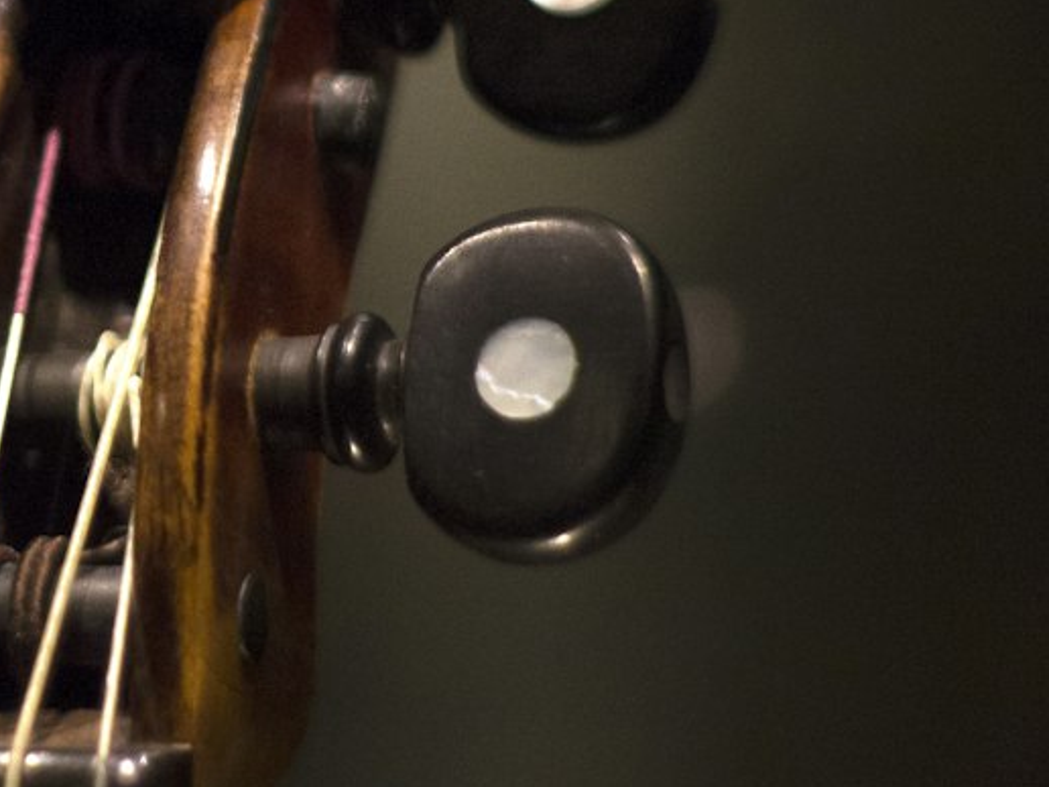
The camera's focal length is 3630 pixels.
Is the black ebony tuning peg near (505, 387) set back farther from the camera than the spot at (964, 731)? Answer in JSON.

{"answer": false}

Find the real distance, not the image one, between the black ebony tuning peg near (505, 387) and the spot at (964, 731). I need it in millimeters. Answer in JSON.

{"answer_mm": 108}

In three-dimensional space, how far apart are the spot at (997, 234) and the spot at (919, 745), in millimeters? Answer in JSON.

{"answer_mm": 45}

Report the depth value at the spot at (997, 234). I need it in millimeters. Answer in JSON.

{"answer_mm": 322}

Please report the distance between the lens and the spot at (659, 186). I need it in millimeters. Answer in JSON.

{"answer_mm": 330}

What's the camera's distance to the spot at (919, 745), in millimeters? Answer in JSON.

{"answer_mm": 315}

